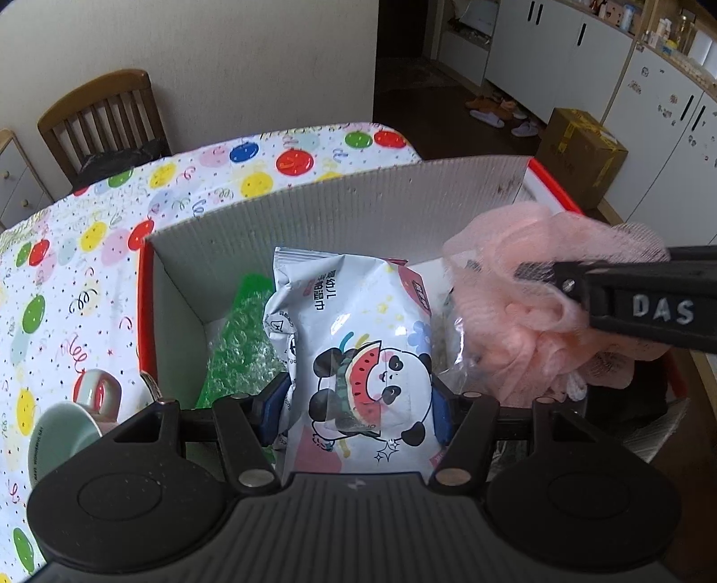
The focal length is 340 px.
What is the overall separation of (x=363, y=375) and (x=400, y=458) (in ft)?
0.118

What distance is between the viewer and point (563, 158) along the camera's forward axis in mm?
1292

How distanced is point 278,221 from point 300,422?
0.122 meters

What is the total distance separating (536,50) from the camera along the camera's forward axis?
133.7cm

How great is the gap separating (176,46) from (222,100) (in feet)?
0.846

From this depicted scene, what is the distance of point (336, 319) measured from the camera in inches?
5.76

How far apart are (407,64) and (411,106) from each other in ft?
2.620

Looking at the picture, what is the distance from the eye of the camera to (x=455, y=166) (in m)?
0.209

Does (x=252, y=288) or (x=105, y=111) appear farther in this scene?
(x=105, y=111)

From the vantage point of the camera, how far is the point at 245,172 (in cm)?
35.2

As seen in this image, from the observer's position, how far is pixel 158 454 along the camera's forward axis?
6.0 cm

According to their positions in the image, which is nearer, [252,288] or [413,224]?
[252,288]

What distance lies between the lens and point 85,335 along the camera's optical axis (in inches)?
9.55

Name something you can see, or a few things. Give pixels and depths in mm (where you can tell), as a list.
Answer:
- balloon-print counter [90,251]: 293 mm
- pale green cup [58,440]
- clear plastic bag [448,341]
- red-edged cardboard box [341,215]: 213 mm

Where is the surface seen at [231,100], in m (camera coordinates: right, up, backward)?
(-0.400, 0.643, -0.898)

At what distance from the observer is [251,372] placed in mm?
157

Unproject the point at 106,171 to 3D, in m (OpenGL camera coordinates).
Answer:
(-0.739, 0.379, -0.741)

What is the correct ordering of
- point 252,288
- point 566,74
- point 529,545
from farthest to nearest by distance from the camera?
point 566,74 > point 252,288 > point 529,545
